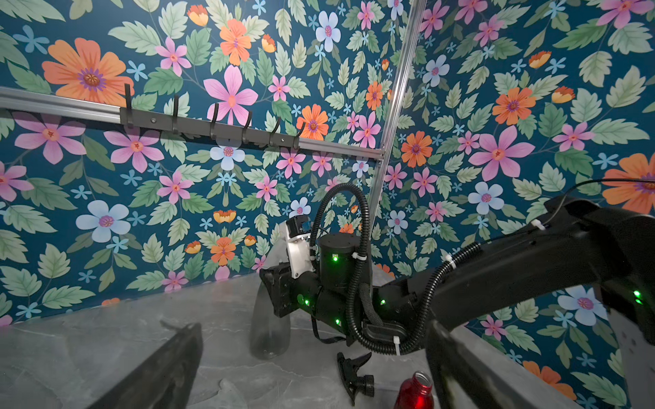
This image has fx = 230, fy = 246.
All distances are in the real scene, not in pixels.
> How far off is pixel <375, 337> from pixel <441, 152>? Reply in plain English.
I get 645 mm.
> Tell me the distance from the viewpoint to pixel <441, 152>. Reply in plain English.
726 mm from the camera.
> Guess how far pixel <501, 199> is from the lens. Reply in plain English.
Pixel <501, 199> sits about 601 mm away.
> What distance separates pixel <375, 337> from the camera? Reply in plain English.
The camera is 259 mm from pixel <375, 337>.
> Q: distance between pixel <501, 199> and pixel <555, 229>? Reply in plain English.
Looks like 455 mm.
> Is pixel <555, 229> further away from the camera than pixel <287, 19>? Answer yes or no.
no
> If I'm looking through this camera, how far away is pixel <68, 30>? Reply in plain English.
378 mm.
